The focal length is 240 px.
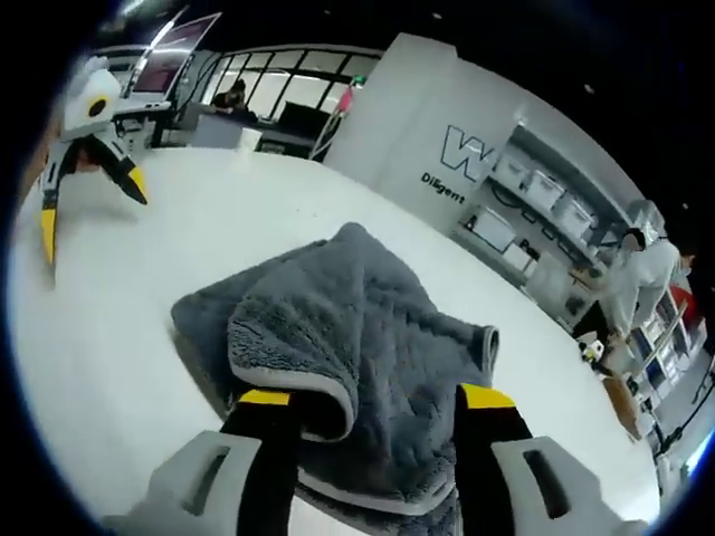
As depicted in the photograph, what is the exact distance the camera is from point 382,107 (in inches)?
84.39

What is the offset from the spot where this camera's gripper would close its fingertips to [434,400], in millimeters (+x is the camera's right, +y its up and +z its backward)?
(39, -42, -37)

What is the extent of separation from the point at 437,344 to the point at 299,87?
14.860 ft

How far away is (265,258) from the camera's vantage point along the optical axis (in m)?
0.257

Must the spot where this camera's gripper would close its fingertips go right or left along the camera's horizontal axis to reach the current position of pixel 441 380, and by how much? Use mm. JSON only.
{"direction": "right", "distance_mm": 52}

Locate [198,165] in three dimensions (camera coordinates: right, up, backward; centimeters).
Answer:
(-39.2, 25.6, -38.5)

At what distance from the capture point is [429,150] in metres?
2.241

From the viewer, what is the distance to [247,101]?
3335 millimetres

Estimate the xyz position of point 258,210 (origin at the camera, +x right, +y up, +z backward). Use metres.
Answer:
(-0.183, 0.111, -0.345)

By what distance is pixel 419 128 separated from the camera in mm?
2171

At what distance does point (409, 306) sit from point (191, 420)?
0.219 metres

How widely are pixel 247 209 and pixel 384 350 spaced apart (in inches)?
12.00

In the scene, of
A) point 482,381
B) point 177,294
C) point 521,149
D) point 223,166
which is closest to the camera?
point 177,294

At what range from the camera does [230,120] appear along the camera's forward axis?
160.5 centimetres

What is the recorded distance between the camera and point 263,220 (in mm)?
326

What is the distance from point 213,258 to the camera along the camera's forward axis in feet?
0.693

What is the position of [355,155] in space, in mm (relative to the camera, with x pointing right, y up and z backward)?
(-167, 1395, -2432)

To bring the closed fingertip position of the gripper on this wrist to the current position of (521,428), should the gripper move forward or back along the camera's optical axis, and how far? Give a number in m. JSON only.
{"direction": "back", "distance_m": 0.069}

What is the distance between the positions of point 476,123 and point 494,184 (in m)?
0.723

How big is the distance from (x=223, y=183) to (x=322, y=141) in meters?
2.419

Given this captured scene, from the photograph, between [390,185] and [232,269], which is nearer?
[232,269]

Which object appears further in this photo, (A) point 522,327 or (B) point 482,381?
(A) point 522,327

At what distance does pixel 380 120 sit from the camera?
2.211 metres

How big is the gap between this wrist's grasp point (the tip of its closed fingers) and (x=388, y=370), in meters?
0.050

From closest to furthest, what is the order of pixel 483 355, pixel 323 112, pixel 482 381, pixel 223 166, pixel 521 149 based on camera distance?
pixel 482 381 < pixel 483 355 < pixel 223 166 < pixel 521 149 < pixel 323 112

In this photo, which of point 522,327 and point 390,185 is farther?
point 390,185

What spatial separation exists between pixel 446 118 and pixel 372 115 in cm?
82.2
